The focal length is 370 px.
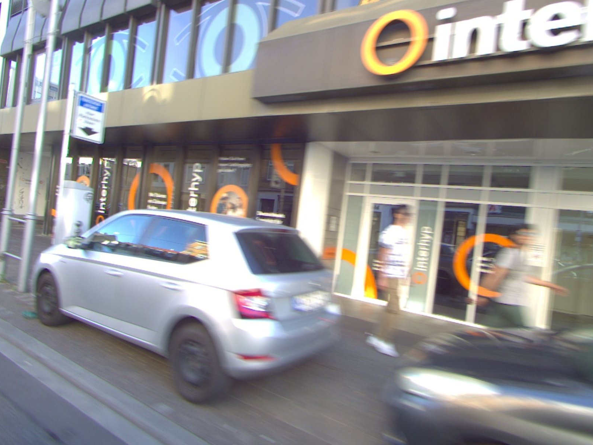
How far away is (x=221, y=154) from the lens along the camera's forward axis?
8.53 m

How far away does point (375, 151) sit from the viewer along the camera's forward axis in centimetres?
702

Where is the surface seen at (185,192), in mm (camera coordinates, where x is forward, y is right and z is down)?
(9477, -2813, -721)

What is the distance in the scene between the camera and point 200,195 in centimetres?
986

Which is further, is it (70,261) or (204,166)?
(204,166)

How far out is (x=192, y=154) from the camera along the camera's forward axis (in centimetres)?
956

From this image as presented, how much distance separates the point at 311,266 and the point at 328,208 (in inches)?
168

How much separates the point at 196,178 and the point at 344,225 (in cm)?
372

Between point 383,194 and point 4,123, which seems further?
point 4,123

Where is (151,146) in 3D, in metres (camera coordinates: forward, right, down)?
(9.98, -3.84, -1.93)

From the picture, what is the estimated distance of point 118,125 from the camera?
8.00 meters

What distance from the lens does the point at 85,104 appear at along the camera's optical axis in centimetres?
641

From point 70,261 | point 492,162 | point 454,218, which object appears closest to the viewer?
point 70,261

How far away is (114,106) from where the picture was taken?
322 inches

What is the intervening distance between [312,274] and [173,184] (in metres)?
7.05

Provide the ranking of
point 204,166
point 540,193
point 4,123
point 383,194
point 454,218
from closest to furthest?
point 540,193 < point 383,194 < point 204,166 < point 4,123 < point 454,218

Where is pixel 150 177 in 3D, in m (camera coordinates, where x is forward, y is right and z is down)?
(10.06, -3.90, -1.14)

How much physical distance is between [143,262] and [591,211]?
21.6 ft

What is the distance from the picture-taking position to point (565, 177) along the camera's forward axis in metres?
6.52

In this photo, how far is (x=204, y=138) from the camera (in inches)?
321

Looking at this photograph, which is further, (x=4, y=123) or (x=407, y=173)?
(x=4, y=123)

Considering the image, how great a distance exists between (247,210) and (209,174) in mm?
1423

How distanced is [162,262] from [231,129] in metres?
4.19
